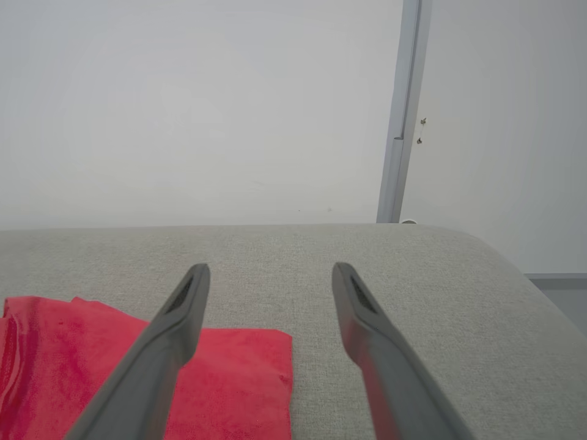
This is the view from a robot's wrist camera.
Okay, pixel (122, 113) versus pixel (481, 404): which one's closer to the camera?
It looks like pixel (481, 404) is nearer.

Compare the depth of pixel (429, 300) and pixel (429, 344); which is closer to the camera?
Going with pixel (429, 344).

Which has the lower depth value, pixel (419, 14) or pixel (173, 321)?
I'd say pixel (173, 321).

how far away is pixel (151, 69) from the camera in this shot
The depth is 52.2 centimeters.

